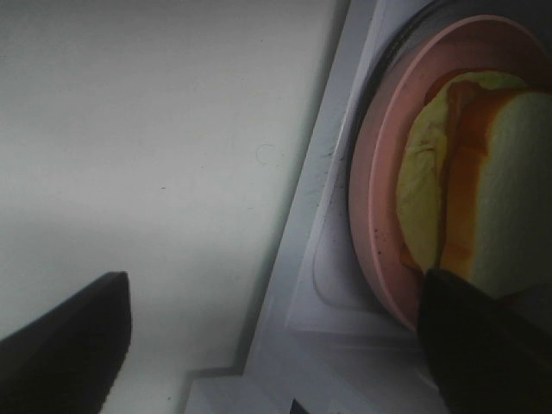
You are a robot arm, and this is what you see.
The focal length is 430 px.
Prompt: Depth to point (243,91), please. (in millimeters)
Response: 278 millimeters or so.

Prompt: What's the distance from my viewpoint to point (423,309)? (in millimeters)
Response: Around 120 millimeters.

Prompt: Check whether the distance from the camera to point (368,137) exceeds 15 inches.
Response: nope

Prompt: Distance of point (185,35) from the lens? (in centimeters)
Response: Point (185,35) sits about 25.7 centimeters away.

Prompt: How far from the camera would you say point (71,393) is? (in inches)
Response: I'd say 3.4 inches.

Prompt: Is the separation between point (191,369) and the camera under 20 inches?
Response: yep

